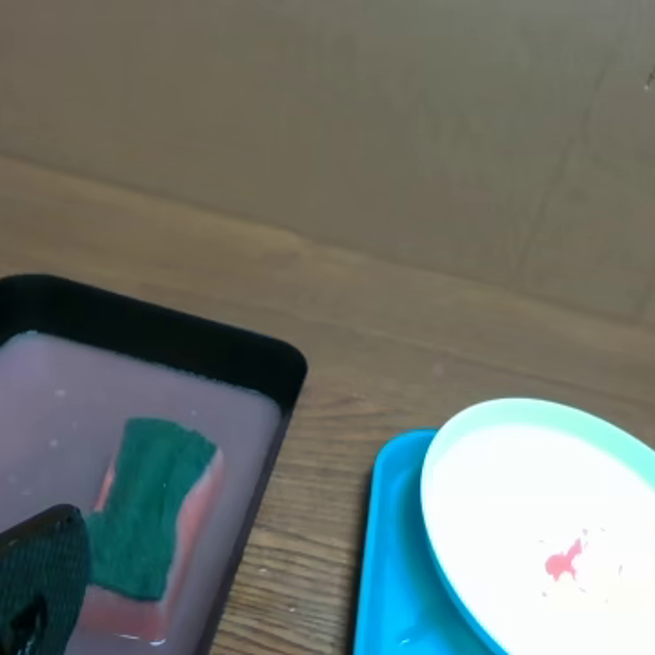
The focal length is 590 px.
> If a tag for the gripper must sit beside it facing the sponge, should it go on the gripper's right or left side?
Left
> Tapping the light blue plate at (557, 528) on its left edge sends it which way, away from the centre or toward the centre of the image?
Away from the centre
